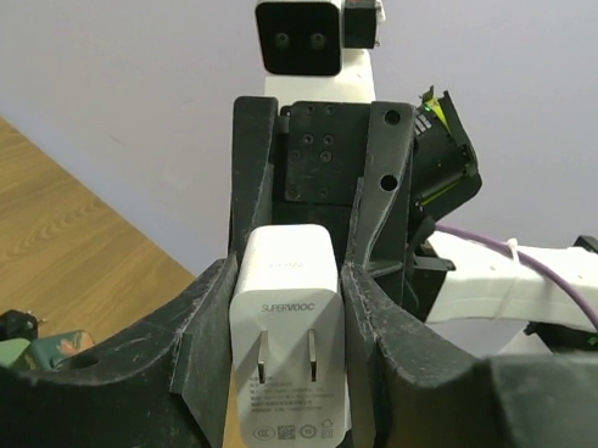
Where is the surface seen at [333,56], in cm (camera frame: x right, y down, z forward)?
(1.7, -8.4, 23.8)

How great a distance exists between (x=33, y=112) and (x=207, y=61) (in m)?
0.300

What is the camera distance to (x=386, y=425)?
67 millimetres

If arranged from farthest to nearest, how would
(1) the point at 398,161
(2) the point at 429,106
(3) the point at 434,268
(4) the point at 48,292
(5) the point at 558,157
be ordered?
(5) the point at 558,157 > (4) the point at 48,292 > (3) the point at 434,268 > (2) the point at 429,106 > (1) the point at 398,161

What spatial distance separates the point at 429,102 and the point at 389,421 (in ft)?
0.893

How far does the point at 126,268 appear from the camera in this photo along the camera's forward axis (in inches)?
26.40

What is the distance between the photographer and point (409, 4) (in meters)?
0.652

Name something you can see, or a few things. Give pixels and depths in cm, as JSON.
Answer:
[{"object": "plug", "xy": [288, 358], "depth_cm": 13.1}]

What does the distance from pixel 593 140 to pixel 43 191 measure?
79.1 centimetres

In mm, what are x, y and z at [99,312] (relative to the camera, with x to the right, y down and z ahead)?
(-240, 106, 576)

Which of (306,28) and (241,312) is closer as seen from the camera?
(241,312)

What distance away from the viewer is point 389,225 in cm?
21.7

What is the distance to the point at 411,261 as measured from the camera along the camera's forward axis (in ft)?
1.072

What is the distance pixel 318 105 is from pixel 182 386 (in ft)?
0.584

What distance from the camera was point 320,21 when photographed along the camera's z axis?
0.225 meters

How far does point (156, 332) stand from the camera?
9.1 centimetres

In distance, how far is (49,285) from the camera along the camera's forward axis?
1.814ft
